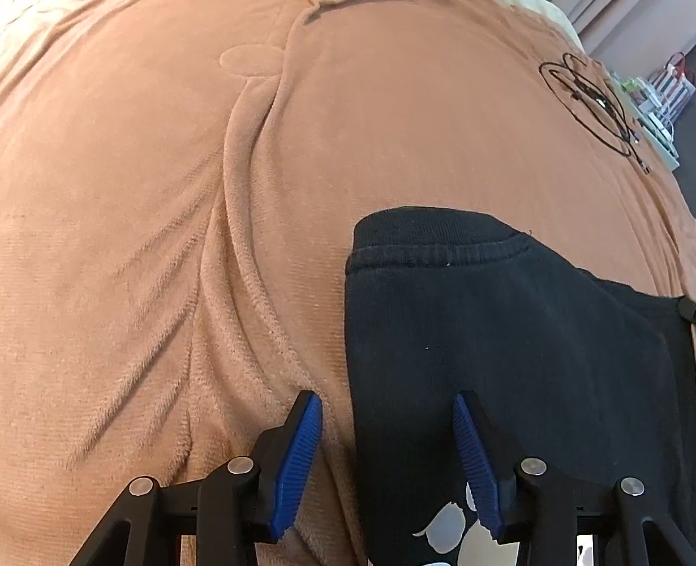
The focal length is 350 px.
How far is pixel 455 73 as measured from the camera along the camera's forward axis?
0.270 metres

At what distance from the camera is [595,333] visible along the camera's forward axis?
16.7 cm

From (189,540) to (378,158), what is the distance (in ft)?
0.636

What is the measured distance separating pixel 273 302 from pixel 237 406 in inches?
1.59

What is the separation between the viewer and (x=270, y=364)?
0.378 feet

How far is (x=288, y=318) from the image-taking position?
12.6 centimetres

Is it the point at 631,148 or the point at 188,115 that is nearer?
the point at 188,115

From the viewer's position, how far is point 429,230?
14.0 centimetres

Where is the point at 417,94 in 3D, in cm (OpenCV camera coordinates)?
(4.8, -14.1, 22.8)

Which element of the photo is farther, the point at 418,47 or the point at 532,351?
the point at 418,47

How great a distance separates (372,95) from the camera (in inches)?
8.30

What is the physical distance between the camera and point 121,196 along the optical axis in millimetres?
127

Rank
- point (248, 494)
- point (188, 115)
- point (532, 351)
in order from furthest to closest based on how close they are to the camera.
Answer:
1. point (188, 115)
2. point (532, 351)
3. point (248, 494)

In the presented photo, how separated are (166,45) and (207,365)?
0.757 ft

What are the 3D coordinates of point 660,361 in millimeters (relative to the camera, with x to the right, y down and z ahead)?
(231, 54, 176)

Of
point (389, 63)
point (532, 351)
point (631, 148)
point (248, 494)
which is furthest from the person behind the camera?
point (631, 148)

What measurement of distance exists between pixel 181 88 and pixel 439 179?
6.52 inches

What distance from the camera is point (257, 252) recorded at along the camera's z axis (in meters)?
0.134

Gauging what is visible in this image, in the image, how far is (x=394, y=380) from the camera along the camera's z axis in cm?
11.5

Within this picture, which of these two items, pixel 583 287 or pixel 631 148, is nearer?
pixel 583 287

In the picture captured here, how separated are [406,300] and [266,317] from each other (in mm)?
52

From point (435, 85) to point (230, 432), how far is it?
0.276 metres

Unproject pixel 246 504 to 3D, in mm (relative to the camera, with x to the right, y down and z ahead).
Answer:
(-24, 49, 65)
